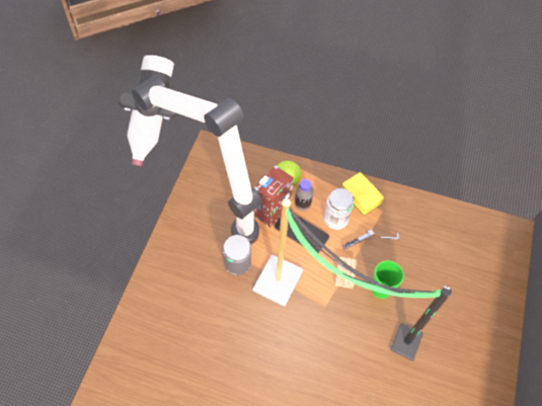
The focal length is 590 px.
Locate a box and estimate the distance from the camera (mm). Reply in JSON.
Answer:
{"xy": [273, 194], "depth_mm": 1547}

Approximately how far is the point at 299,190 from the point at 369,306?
14.10 inches

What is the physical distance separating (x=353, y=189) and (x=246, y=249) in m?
0.380

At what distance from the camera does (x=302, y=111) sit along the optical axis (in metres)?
2.895

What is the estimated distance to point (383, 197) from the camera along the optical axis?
168.8cm

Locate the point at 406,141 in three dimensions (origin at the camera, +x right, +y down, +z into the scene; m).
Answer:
(0.637, -0.293, 2.824)

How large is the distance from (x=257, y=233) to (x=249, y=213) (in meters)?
0.145

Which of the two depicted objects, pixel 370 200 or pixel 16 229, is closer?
pixel 370 200

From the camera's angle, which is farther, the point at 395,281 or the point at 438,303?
the point at 395,281

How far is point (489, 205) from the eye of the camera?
2665 millimetres

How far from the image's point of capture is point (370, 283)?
1.345 m

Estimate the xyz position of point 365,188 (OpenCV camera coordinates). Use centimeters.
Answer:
(26.7, -4.1, 170.0)

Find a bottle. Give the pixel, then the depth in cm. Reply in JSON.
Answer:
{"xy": [304, 195], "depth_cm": 163.6}

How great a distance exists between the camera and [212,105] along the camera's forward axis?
127.5 centimetres

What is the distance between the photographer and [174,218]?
1.680 m

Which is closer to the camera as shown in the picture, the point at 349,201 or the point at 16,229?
the point at 349,201

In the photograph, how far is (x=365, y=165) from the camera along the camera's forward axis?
274.9 centimetres

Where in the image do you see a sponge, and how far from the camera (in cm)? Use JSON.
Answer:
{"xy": [363, 193], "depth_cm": 169.2}

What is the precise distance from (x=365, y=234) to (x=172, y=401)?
0.675 m

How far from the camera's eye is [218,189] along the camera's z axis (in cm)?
173.1
